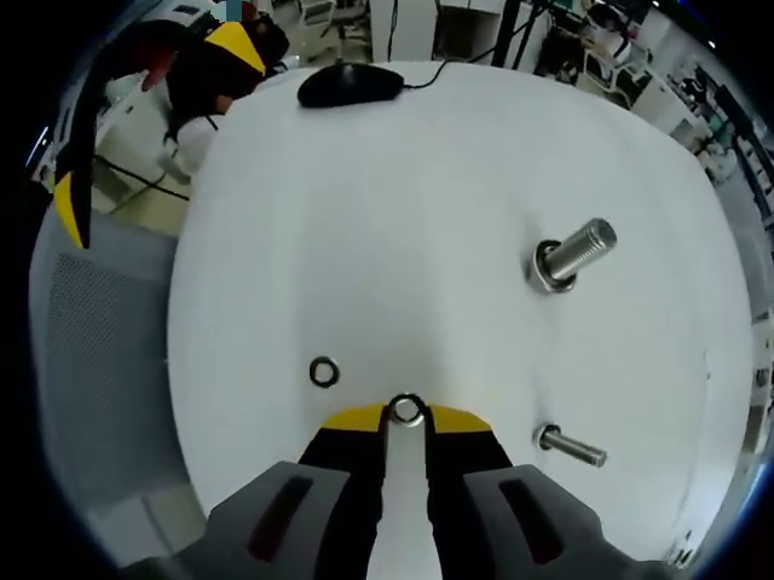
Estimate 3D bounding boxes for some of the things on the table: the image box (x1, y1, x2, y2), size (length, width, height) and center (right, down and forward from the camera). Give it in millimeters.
- silver metal bolt: [528, 219, 617, 294], [33, 27, 67], [98, -16, 118] mm

